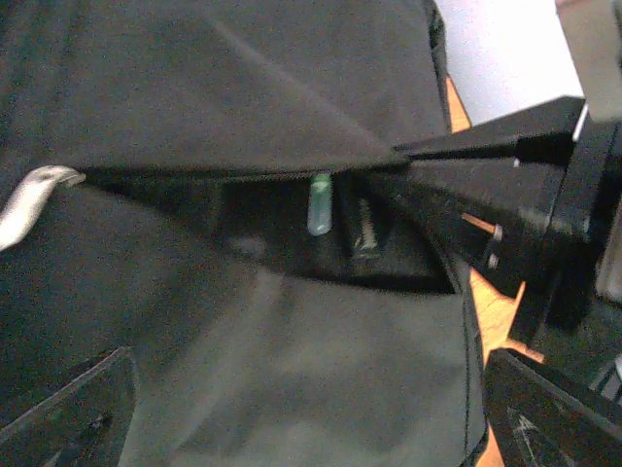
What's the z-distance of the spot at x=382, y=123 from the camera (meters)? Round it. 0.25 m.
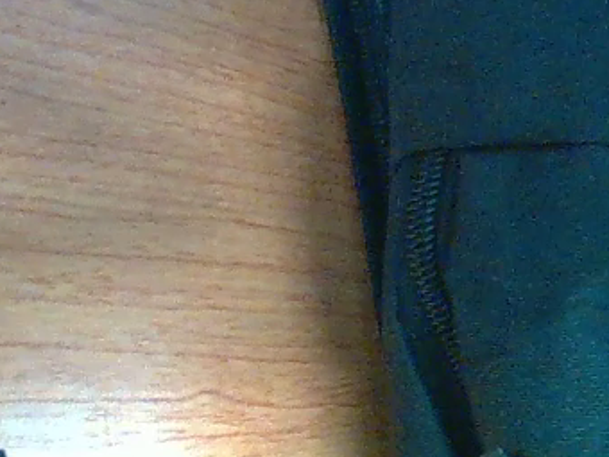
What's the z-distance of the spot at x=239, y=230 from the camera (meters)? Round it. 0.16 m.
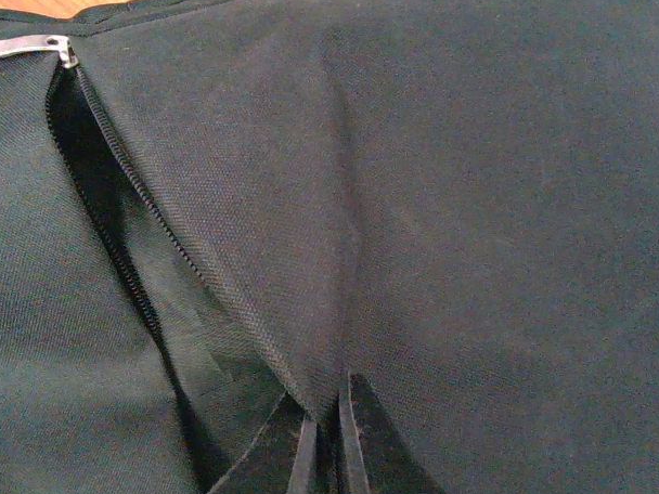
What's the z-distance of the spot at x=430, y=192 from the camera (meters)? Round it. 0.20 m.
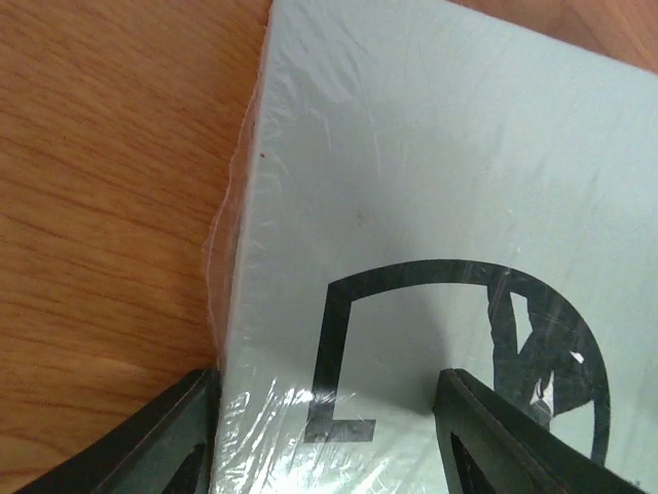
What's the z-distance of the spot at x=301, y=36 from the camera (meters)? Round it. 0.09 m.
